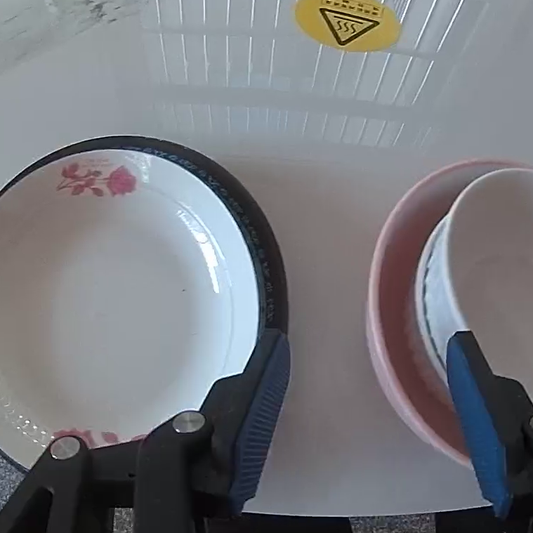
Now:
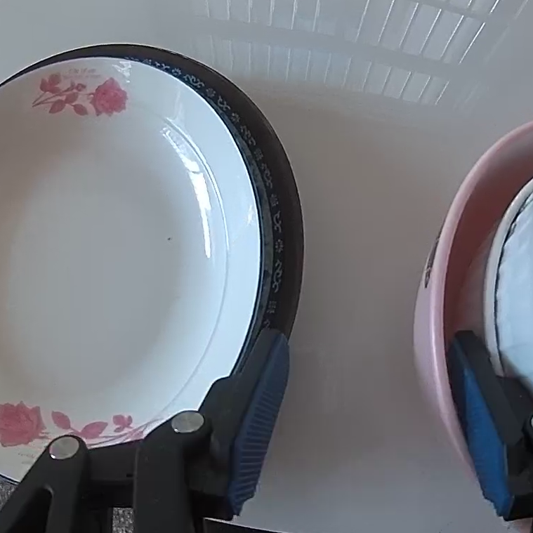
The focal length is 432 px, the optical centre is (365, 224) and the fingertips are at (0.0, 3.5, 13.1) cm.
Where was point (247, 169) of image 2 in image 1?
[240, 232]
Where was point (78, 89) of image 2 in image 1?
[94, 175]
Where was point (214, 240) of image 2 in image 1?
[221, 289]
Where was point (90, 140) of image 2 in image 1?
[109, 216]
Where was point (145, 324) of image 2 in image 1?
[172, 358]
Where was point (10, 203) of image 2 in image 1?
[47, 270]
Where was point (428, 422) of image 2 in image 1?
[395, 421]
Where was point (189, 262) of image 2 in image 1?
[201, 307]
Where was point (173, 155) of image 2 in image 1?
[180, 224]
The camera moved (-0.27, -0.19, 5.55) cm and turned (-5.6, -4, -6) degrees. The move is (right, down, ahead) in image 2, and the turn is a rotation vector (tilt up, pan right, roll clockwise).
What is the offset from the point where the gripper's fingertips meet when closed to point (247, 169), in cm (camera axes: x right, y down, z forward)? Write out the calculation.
Match in image 1: (240, 232)
Lens distortion: small
With the camera's turn undone = (240, 232) rotated by (5.6, 4, 6) degrees = (274, 179)
Parallax in x = 274 - 247 = 27 px
Pixels from centre = 274 - 365 = -91 px
Depth = (focal length * move right - pixels from centre * move ahead) / parallax = (432 * (-0.27) - (-91) * 5.55) / 27 = (-116.64 - (-505.05)) / 27 = 388.41 / 27 = 14.4 cm
Right of the camera: about -4.1 cm
Down from the camera: about -1.9 cm
From the fingertips = (right, down, depth) - fingertips = (-4.1, -1.9, 14.4) - (0.0, 3.5, 13.1) = (-4.1, -5.4, 1.3) cm
Would closing now pinch that exact spot? no
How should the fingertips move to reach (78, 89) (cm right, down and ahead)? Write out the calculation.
Match in image 1: (94, 175)
Lens distortion: too large to triangulate
Depth: about 15.5 cm
Right of the camera: about -12.9 cm
Down from the camera: about -6.1 cm
From the fingertips = (right, down, depth) - fingertips = (-12.9, -6.1, 15.5) - (0.0, 3.5, 13.1) = (-12.9, -9.6, 2.4) cm
Would closing now pinch that exact spot? no
